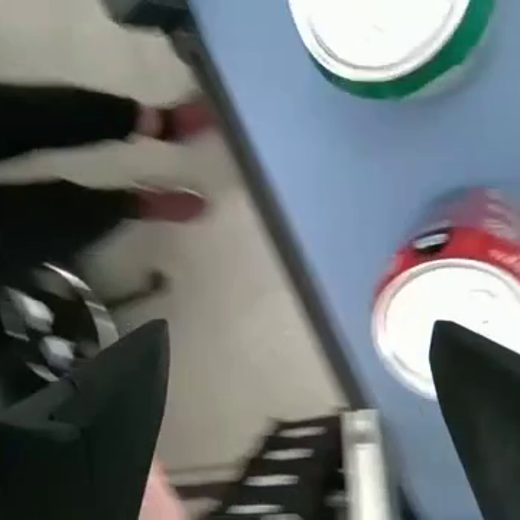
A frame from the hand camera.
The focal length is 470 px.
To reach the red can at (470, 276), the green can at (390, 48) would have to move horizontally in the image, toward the right.
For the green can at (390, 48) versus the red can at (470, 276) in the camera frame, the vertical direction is up.
